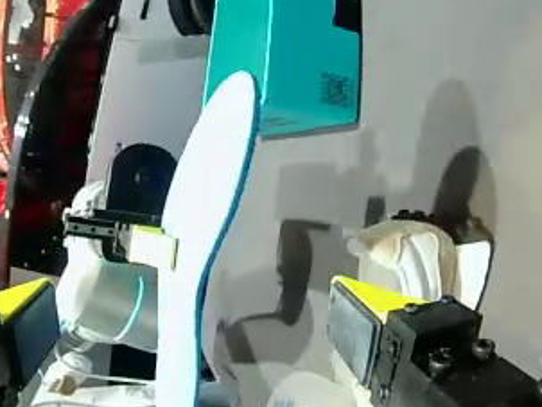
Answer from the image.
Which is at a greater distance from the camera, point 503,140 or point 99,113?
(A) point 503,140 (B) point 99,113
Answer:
(B)
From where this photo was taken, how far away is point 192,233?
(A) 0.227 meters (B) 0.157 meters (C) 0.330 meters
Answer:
(A)
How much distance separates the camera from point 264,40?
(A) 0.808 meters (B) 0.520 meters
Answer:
(A)
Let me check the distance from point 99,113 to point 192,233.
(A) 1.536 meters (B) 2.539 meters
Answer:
(B)
